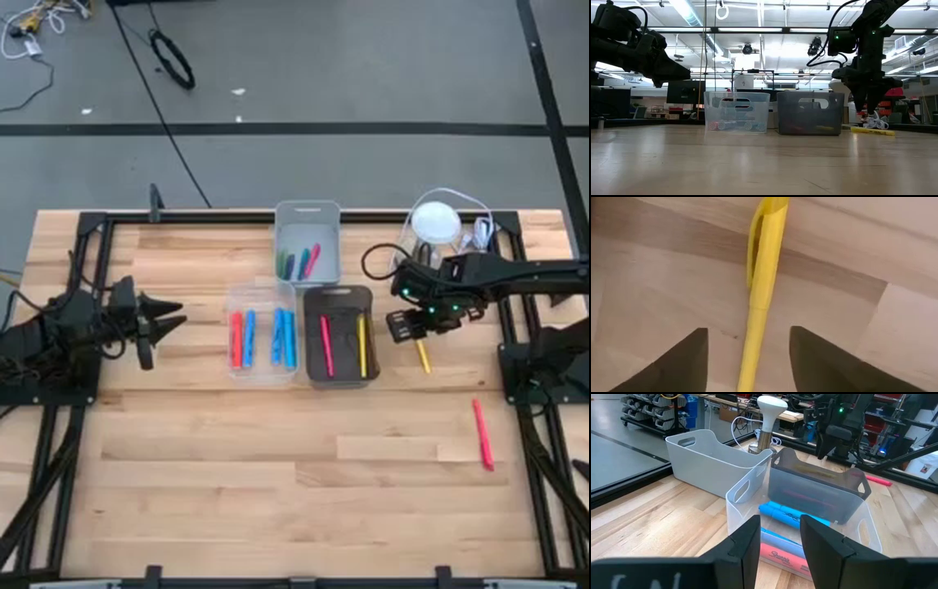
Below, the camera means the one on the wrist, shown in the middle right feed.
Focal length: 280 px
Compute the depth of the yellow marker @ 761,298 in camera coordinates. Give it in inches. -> 6.0
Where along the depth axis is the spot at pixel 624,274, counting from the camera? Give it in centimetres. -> 15.3
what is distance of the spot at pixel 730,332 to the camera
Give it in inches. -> 6.6
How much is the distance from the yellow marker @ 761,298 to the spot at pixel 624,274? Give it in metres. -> 0.082
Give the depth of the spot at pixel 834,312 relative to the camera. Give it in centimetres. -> 17.2
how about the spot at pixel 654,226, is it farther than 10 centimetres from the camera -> yes
